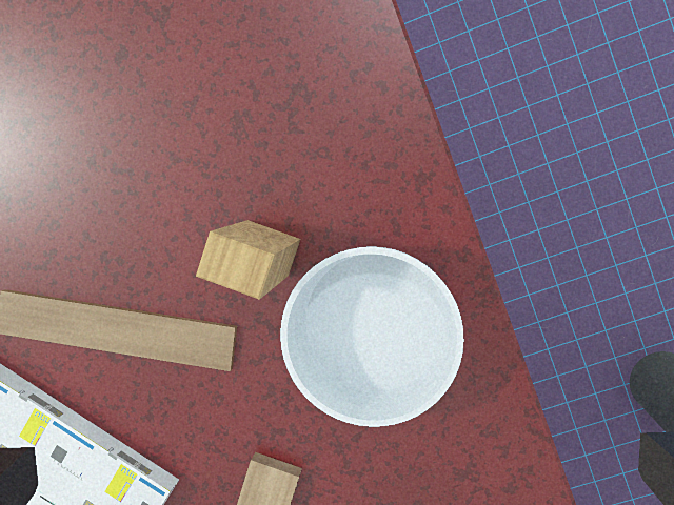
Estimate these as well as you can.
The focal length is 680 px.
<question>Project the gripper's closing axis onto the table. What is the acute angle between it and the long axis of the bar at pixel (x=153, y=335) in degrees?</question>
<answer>9</answer>
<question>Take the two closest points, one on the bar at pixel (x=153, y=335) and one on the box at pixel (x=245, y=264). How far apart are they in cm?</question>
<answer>3</answer>
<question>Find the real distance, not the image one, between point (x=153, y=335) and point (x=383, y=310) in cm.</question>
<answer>12</answer>
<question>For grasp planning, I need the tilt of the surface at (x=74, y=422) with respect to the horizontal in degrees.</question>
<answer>89</answer>
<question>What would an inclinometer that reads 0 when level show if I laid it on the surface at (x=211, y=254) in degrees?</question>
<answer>1</answer>
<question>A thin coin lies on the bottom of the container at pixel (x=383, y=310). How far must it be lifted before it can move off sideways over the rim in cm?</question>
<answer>3</answer>
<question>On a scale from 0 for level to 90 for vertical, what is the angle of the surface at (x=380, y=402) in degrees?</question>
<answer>82</answer>
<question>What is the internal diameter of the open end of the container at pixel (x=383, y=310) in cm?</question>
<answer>8</answer>
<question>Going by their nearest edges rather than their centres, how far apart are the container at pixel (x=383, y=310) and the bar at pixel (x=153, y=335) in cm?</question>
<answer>3</answer>
